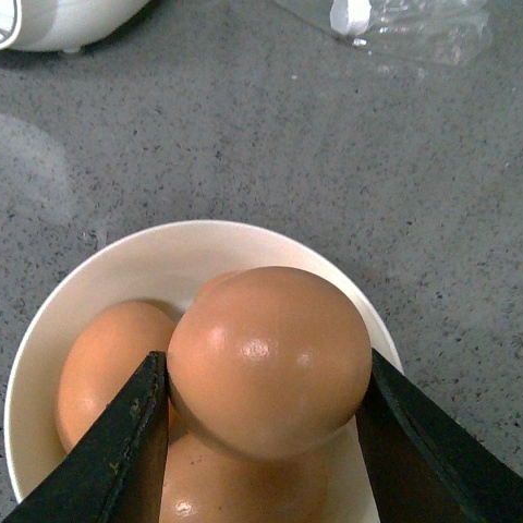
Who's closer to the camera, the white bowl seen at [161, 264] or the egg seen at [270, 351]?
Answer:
Going with the egg.
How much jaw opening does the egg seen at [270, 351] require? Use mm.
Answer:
Close to 41 millimetres.
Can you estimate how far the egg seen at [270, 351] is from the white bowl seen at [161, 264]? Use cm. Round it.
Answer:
I get 9 centimetres.
